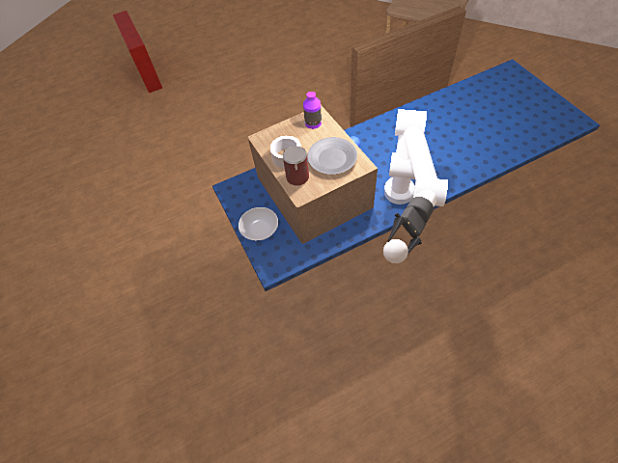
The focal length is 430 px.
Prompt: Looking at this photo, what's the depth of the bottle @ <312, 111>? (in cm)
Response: Depth: 143 centimeters.

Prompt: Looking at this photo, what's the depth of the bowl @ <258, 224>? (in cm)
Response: Depth: 155 centimeters.

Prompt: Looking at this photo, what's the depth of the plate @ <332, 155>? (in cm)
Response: Depth: 141 centimeters.

